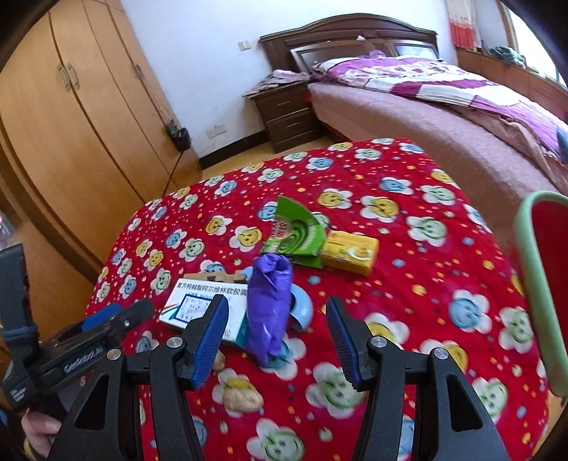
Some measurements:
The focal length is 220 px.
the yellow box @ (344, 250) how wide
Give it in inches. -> 1.2 inches
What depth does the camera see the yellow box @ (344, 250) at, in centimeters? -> 16.7 centimeters
